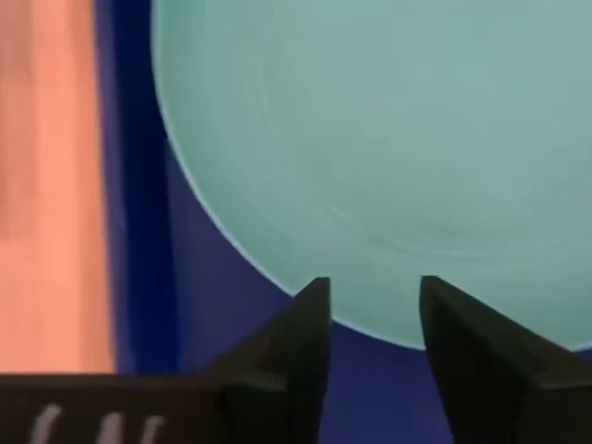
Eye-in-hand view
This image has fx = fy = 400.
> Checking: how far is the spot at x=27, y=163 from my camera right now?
About 9.1 in from the camera.
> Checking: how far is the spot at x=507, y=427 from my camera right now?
About 2.3 in from the camera.
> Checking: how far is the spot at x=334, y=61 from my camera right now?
About 7.2 in from the camera.
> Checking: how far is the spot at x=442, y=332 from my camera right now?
About 3.3 in from the camera.
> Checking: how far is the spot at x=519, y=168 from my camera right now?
About 6.2 in from the camera.
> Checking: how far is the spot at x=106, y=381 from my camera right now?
About 1.4 in from the camera.
